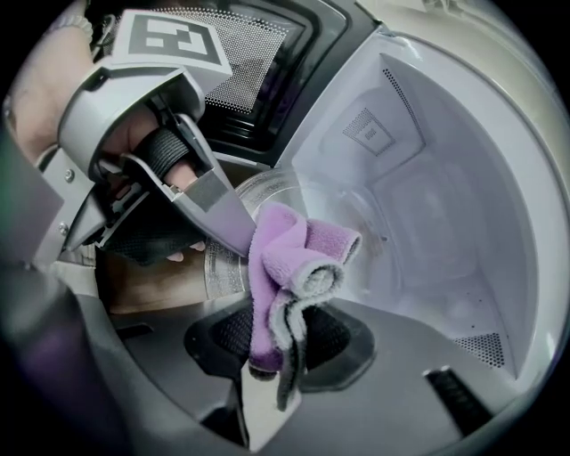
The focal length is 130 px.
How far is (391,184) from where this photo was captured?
279 millimetres

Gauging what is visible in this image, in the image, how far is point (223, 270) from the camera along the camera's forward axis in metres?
0.102

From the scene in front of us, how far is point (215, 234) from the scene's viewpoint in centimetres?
7.5

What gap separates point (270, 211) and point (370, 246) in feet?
0.648

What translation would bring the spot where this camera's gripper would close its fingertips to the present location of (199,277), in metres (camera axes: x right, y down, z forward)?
(-0.087, 0.003, 0.023)

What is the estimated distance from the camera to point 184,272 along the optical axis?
124mm

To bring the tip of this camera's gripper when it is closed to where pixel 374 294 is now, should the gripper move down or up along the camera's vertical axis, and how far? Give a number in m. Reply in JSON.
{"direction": "down", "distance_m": 0.061}

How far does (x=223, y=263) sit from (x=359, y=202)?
0.271 meters

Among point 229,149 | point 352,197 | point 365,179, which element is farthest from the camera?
point 365,179

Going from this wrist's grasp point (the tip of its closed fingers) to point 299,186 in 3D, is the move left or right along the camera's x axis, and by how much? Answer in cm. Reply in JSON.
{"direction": "right", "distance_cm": 2.7}

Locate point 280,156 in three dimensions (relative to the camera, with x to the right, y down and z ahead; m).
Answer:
(-0.006, -0.112, 0.199)

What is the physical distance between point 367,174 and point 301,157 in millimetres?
196

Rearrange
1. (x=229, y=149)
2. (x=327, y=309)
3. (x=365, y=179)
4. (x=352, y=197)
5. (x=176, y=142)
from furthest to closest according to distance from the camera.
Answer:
(x=365, y=179)
(x=352, y=197)
(x=229, y=149)
(x=327, y=309)
(x=176, y=142)

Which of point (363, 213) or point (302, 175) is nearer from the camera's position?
point (302, 175)

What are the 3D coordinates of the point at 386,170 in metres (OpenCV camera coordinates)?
(0.247, -0.138, 0.269)

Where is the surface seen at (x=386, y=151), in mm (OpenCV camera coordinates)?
(225, -167, 234)

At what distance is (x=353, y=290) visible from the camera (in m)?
0.167

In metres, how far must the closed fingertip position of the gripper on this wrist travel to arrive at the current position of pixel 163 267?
0.126

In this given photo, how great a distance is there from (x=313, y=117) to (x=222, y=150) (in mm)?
137

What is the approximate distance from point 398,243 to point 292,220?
0.318m

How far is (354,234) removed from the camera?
93 mm

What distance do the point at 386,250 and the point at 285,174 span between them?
10.67 inches

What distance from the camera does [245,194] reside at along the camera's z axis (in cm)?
13.1

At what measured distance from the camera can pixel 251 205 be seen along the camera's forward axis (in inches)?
5.26

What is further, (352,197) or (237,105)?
(352,197)

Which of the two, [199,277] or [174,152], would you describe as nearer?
[174,152]

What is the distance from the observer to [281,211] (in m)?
0.123
